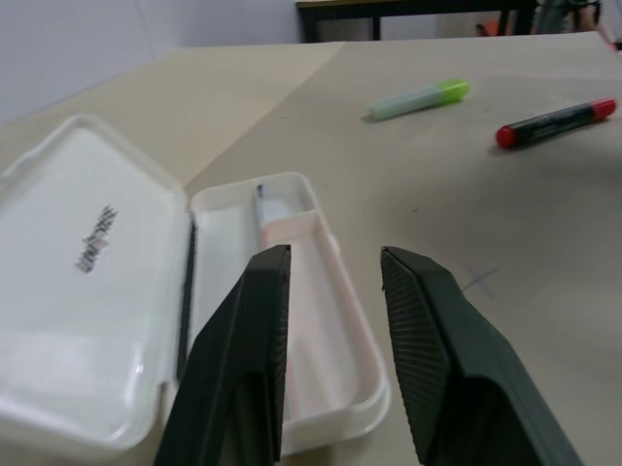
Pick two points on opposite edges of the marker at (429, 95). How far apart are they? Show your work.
Physical size ≈ 11.5 cm
Edge pixels: (370, 111), (469, 86)
Size in pixels = √((469 − 370)² + (111 − 86)²) = 102 px
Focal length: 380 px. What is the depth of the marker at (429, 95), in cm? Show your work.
Distance = focal length × physical size / size in pixels = 380 × 11.5 / 102 = 42.8 cm
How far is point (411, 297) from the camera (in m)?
0.074
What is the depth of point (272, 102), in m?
0.521
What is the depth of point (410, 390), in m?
0.074
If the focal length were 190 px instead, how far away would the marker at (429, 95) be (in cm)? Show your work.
Distance = focal length × physical size / size in pixels = 190 × 11.5 / 102 = 21.4 cm
